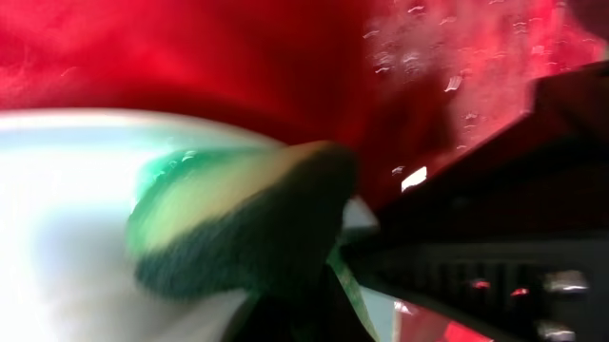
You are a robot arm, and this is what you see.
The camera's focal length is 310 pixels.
From where the picture was taken, the soft green-and-yellow sponge at (238, 218) is about 8.6 cm away.
The range from the camera to the spot at pixel (138, 152) is 7.5 cm.
For the spot at pixel (245, 126) versus the spot at pixel (107, 52), closer to the camera is the spot at pixel (107, 52).
Going straight from the spot at pixel (107, 52) to the soft green-and-yellow sponge at (238, 218) covers 5.1 cm.
Along the camera's viewing axis, the spot at pixel (245, 60) is 8.6 cm out.
